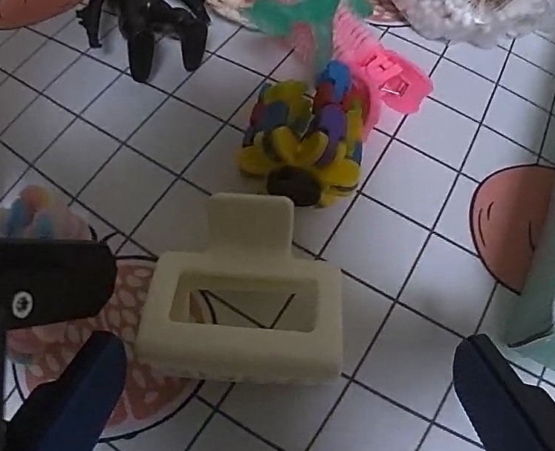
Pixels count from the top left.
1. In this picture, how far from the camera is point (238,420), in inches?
5.0 in
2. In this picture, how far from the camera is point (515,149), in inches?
6.7 in
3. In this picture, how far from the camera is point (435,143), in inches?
6.7 in
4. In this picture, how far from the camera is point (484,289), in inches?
5.7 in
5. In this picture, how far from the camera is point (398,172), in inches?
6.5 in
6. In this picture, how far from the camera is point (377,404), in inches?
5.0 in
